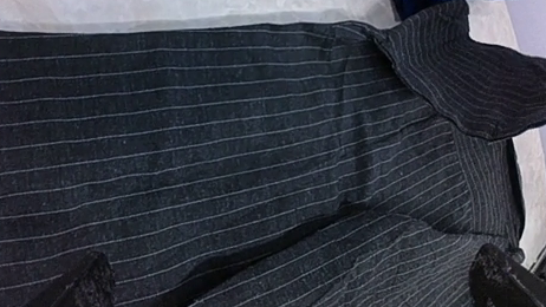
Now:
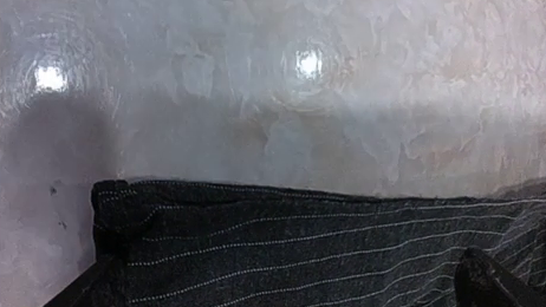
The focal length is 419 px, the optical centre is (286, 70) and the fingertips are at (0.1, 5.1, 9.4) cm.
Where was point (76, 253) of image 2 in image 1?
out of view
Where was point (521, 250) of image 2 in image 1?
[314, 157]
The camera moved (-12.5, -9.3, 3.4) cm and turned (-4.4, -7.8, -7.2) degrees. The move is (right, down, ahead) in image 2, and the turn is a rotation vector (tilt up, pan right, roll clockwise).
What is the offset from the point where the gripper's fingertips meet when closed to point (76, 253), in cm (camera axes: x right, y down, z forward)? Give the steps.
Same point in image 1: out of view, so can't triangulate
Depth by eye ≈ 12.8 cm
Right of the camera ≈ -7.6 cm
Down from the camera ≈ 6.6 cm
Offset = (right, down, depth) - fingertips = (-7.6, 6.6, 12.8) - (0.1, 5.1, 9.4) = (-7.7, 1.5, 3.4) cm
Between the fingers? no
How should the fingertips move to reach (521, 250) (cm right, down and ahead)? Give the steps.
Same point in image 1: (314, 157)
Lens distortion: too large to triangulate
Depth by eye ≈ 26.2 cm
Right of the camera ≈ 17.9 cm
Down from the camera ≈ 13.7 cm
Offset = (right, down, depth) - fingertips = (17.9, 13.7, 26.2) - (0.1, 5.1, 9.4) = (17.8, 8.6, 16.8) cm
Between the fingers? no
